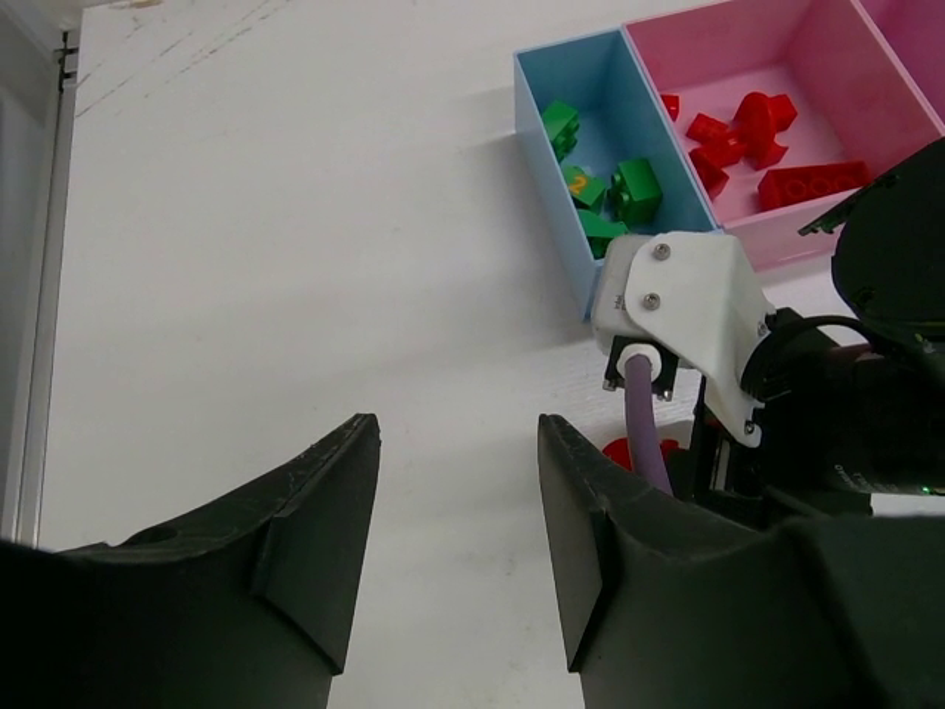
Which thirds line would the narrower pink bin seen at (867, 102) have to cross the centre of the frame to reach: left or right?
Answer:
left
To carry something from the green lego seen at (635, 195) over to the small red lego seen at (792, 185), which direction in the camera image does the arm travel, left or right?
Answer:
right
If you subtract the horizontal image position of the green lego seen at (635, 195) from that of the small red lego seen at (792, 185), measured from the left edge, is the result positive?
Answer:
yes
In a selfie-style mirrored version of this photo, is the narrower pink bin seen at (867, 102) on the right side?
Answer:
no
